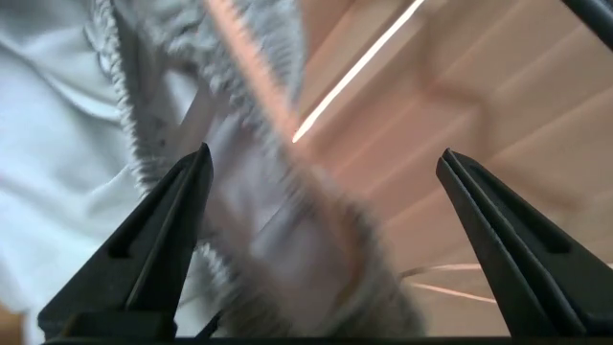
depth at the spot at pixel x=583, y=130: 38 cm.
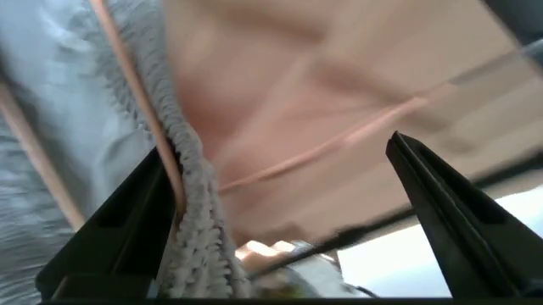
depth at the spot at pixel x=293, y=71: 37 cm.
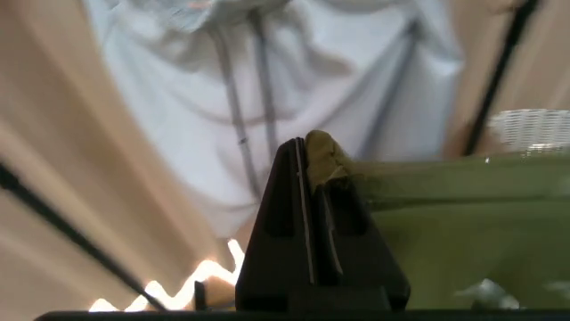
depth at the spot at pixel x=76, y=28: 39 cm.
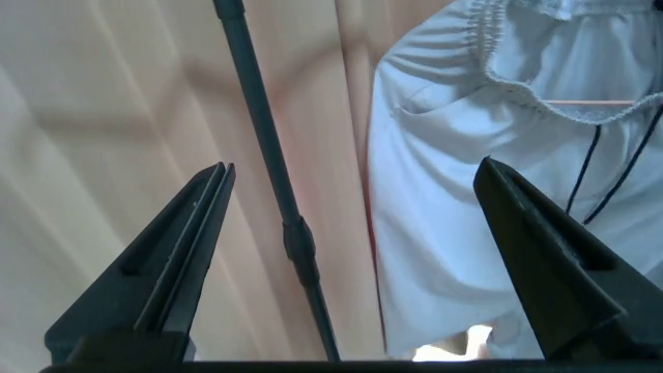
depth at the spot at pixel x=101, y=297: 9 cm.
